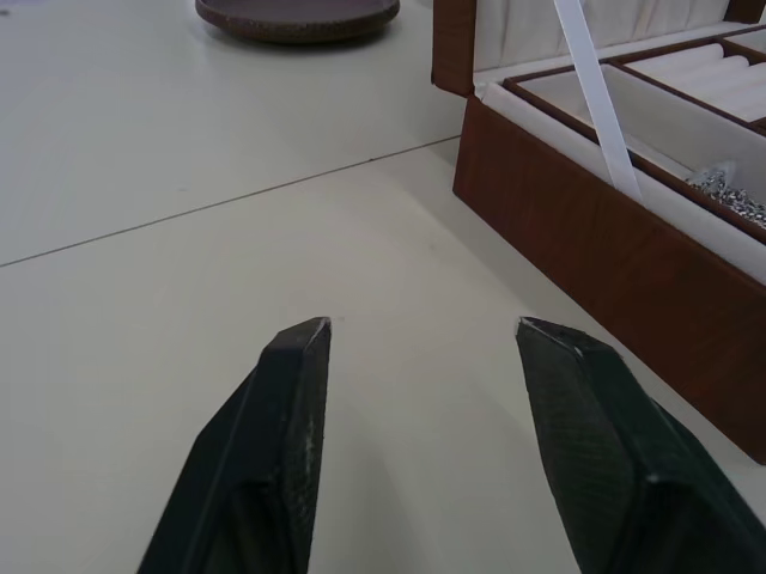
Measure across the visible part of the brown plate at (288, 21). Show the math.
True size: about 14.2 cm
Opposite edges: (208, 21), (388, 21)
Size in the image = 388 - 208 = 180 px
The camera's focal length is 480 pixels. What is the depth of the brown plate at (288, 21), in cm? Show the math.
Depth = focal length * true size / size in the image = 480 * 14.2 / 180 = 37.9 cm
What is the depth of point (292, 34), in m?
0.357
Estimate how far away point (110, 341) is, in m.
0.175
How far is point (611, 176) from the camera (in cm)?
16.5
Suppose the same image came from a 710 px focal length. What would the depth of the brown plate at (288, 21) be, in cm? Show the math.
Depth = focal length * true size / size in the image = 710 * 14.2 / 180 = 56.0 cm
